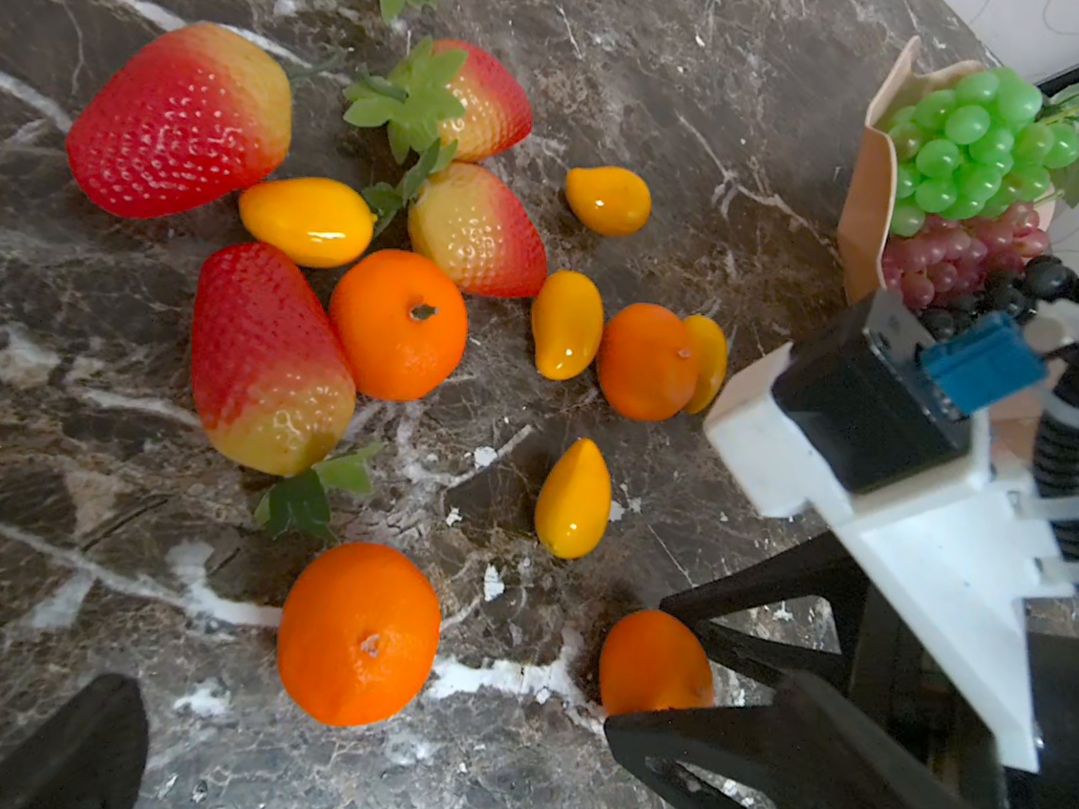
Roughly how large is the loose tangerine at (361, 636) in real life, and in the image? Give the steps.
Physical span ~ 4.1 cm
Opposite edges: (282, 620), (436, 651)
Span in the image = sqrt((436 - 282)**2 + (651 - 620)**2) = 157 px
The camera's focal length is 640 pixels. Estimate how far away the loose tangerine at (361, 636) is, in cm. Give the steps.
Distance from the camera = focal length * physical span / span in the image = 640 * 4.1 / 157 = 16.7 cm
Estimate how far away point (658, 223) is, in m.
0.303
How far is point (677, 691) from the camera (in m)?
0.208
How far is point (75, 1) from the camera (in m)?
0.181
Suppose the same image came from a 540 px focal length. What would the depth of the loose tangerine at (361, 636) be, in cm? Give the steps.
Distance from the camera = focal length * physical span / span in the image = 540 * 4.1 / 157 = 14.1 cm
